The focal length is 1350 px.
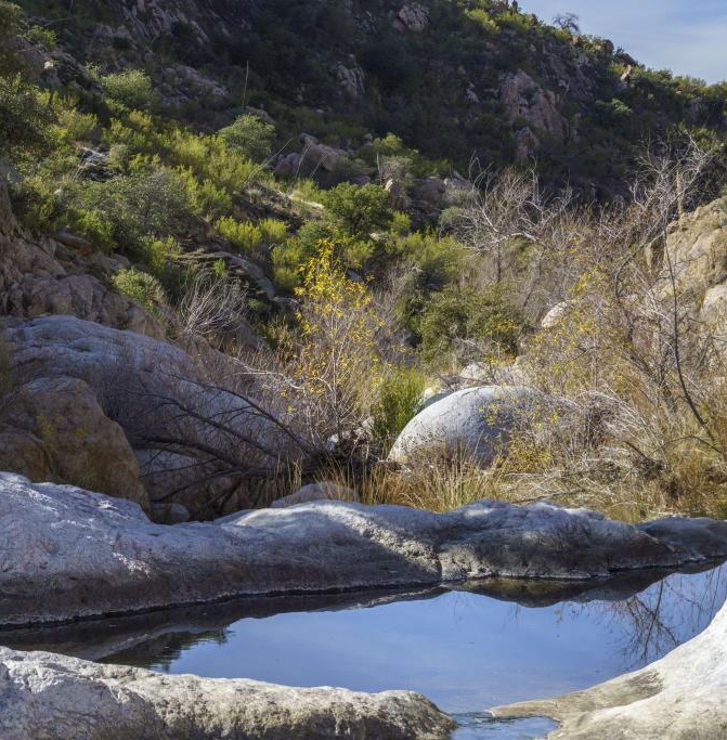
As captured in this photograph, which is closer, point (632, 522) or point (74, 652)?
point (74, 652)

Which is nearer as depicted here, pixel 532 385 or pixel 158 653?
pixel 158 653

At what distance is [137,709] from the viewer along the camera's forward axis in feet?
16.7

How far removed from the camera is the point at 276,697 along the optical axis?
18.0ft

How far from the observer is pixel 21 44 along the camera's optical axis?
2680 centimetres

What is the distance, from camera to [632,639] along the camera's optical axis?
26.4ft

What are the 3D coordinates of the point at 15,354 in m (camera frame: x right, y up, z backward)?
(-3.37, 0.15, -12.92)

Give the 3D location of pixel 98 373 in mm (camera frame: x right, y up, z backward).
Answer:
(-2487, -30, -12531)

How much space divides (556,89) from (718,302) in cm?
3685

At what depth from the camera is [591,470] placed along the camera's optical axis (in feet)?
40.2

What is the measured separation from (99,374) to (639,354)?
16.7ft

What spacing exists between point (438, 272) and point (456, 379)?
12.8 meters

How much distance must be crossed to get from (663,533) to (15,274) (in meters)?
9.21

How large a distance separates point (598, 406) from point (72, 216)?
11.2 metres

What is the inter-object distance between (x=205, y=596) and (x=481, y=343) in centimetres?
1412

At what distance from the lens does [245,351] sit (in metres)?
19.1

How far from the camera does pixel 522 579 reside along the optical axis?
9604 millimetres

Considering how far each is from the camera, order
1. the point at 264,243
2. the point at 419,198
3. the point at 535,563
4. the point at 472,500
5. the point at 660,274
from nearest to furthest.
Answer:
the point at 535,563 → the point at 472,500 → the point at 660,274 → the point at 264,243 → the point at 419,198

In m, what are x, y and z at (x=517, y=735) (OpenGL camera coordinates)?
(0.68, -1.61, -6.01)

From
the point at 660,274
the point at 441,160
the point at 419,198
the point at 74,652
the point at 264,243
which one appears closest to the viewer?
the point at 74,652

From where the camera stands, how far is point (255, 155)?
36348 millimetres

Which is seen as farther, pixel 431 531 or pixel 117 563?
pixel 431 531

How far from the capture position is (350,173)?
38.7m
